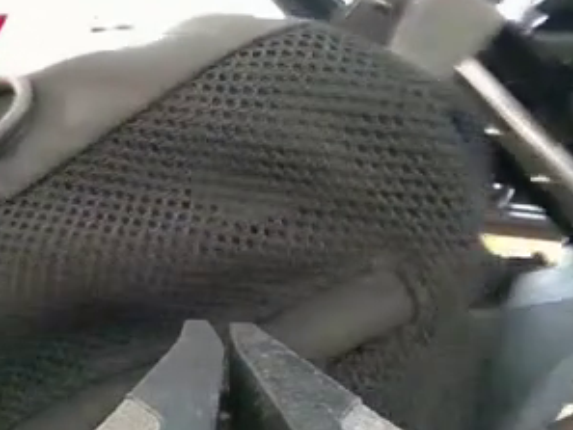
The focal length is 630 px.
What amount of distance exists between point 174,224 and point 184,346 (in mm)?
35

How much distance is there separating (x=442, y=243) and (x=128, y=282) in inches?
2.49

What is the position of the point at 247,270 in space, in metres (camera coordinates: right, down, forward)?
(-0.008, 0.011, 0.125)

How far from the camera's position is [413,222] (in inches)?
5.14

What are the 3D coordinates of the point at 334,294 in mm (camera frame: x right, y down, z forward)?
(9, 16, 130)

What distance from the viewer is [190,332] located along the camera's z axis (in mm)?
98

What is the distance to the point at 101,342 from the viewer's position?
12.6 cm

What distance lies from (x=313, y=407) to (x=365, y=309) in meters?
0.057

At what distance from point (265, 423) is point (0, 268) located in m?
0.069

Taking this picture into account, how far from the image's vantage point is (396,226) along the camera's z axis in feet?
0.427

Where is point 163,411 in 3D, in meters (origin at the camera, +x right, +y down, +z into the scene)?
(-0.014, 0.023, 0.069)

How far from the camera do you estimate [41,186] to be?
119 millimetres

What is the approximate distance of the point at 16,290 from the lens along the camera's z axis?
117mm

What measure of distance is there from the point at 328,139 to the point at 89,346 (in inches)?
2.54

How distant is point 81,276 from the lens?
0.390 ft

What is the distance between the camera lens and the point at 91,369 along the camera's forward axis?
0.127 meters

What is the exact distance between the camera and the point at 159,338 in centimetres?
12.8
